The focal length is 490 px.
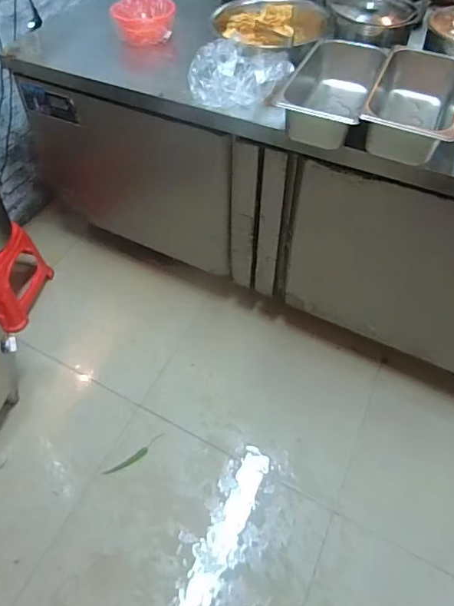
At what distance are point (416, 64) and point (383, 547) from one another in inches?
45.47

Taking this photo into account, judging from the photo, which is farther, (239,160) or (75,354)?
(75,354)

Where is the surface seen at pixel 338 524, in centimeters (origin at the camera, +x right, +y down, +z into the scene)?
(27.1, 53.9, 133.9)

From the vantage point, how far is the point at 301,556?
1306 millimetres

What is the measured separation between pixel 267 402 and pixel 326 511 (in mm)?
310

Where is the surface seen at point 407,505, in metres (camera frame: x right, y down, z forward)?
(0.460, 0.507, 1.396)

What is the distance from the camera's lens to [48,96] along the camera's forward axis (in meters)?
1.312

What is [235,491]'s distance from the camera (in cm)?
139.5

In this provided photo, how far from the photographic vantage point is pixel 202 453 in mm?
1421

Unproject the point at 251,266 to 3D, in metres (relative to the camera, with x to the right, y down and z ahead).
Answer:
(0.068, -0.113, 1.461)

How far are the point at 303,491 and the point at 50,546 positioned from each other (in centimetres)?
65.5

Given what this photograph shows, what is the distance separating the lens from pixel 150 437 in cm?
143.6

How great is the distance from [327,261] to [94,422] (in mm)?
817

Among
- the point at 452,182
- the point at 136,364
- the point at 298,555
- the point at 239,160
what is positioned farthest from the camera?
the point at 136,364

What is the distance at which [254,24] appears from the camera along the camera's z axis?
1.229 m

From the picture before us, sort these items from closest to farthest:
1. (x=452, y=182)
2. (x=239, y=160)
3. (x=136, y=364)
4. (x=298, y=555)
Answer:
1. (x=452, y=182)
2. (x=239, y=160)
3. (x=298, y=555)
4. (x=136, y=364)

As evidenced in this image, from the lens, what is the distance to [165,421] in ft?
4.796

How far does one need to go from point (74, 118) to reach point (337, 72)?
0.744m

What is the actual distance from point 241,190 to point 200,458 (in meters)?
0.738

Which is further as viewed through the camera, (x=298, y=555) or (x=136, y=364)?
(x=136, y=364)

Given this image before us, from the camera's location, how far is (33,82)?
1.281m

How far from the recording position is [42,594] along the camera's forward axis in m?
1.241

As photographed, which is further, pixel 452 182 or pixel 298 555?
pixel 298 555
